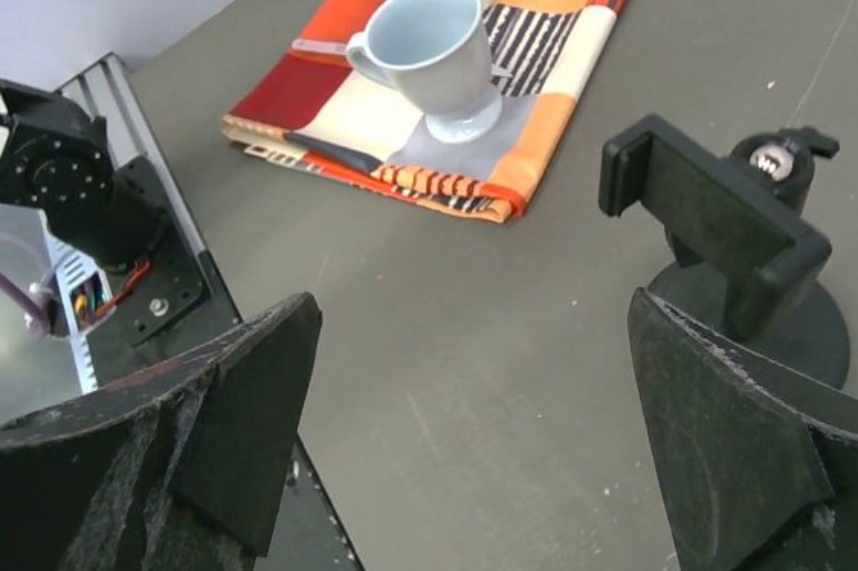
The physical width of the small cup located at x=422, y=45 comes out to 77 millimetres.
The picture puts the small cup located at x=422, y=45 at a depth of 447 millimetres.
Along its longest axis, the small cup located at x=422, y=45 measures 114 millimetres.
